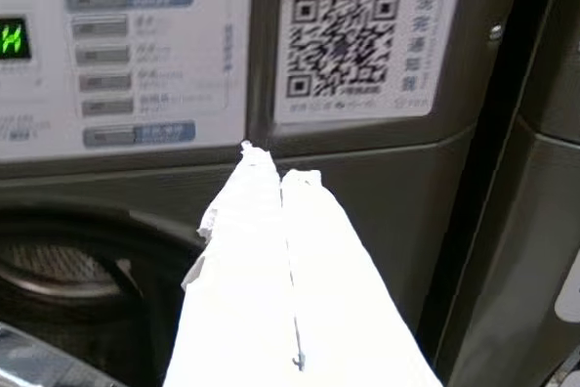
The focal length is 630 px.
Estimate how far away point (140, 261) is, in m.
0.42
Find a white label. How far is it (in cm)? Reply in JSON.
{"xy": [364, 26], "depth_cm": 34.2}
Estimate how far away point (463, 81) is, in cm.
38.0
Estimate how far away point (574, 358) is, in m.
0.51
